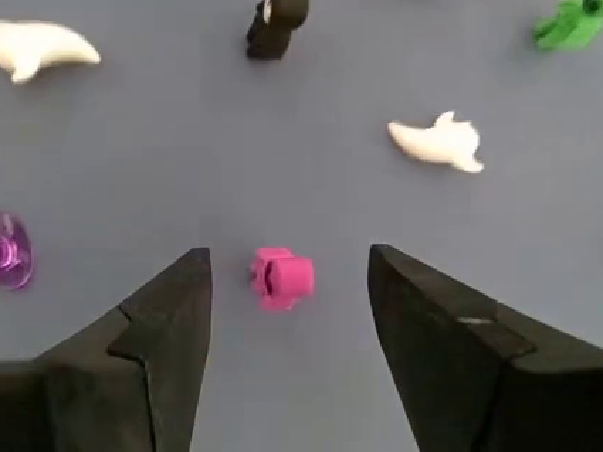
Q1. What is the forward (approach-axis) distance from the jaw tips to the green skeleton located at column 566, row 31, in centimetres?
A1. approximately 9.7 centimetres

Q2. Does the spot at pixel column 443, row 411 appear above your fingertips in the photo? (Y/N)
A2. N

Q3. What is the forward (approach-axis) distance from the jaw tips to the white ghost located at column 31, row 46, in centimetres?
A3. approximately 5.1 centimetres

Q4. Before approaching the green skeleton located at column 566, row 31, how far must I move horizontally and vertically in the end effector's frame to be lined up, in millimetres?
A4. 118 millimetres to the right, then 53 millimetres up

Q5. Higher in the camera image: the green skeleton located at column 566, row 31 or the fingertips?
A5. the green skeleton located at column 566, row 31

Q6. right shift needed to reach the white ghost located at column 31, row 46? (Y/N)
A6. N

